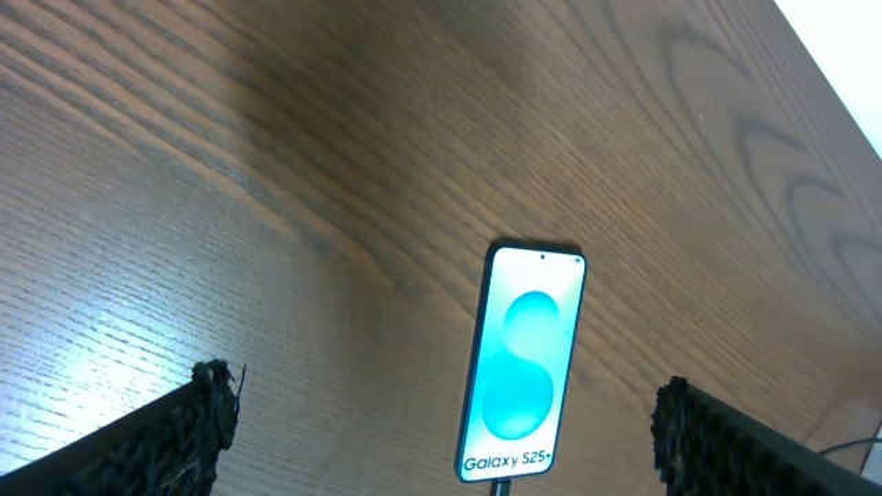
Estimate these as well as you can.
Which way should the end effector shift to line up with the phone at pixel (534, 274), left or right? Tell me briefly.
right
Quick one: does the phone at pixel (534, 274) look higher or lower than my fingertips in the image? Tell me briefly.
The phone at pixel (534, 274) is higher in the image.
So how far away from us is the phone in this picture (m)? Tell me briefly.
The camera is 0.289 metres from the phone.
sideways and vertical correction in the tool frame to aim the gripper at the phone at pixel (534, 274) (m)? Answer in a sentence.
It's 0.058 metres to the right and 0.070 metres down in the gripper's frame.
